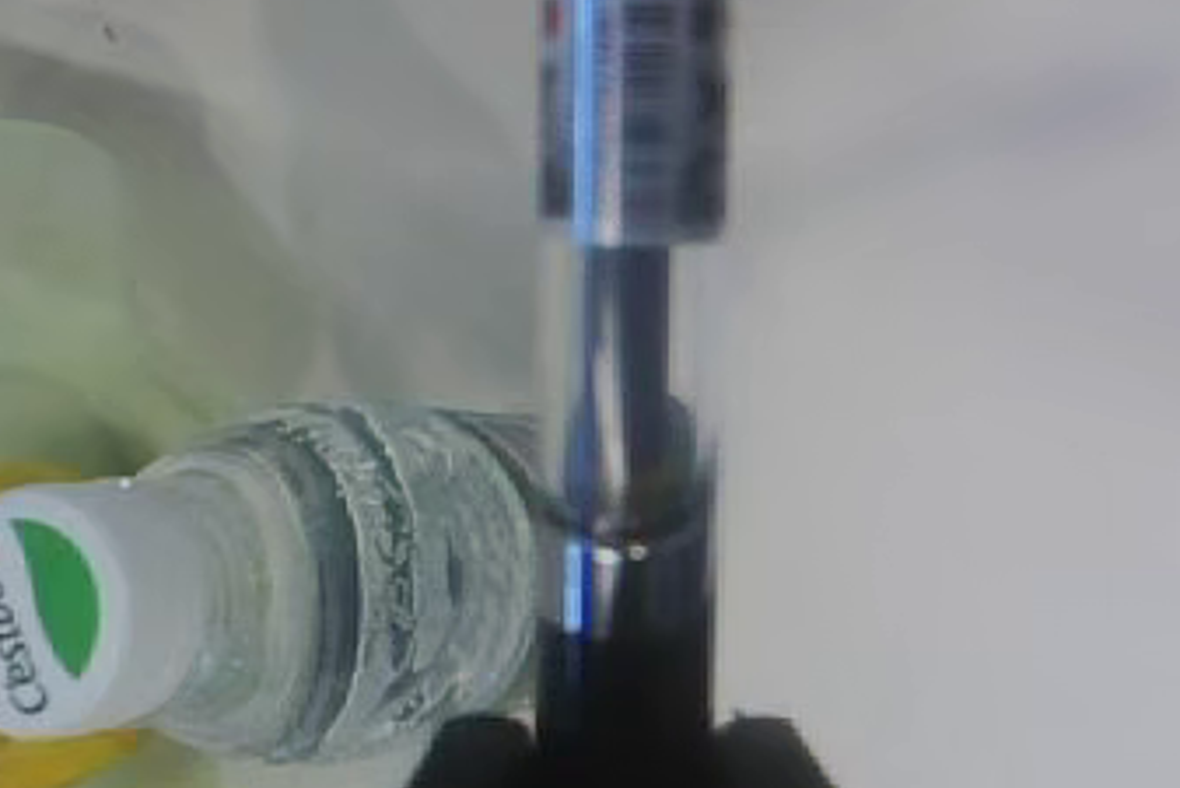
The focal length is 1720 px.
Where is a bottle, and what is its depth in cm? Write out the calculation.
Pixel: (299, 590)
Endpoints: (232, 429), (232, 751)
Size in the image = 751 − 429 = 322 px
Real size ≈ 4.8 cm
Depth = focal length × real size / size in the image = 1720 × 4.8 / 322 = 25.6 cm
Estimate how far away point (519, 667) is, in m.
0.294
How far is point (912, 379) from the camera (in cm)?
35.1
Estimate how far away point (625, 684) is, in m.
0.102
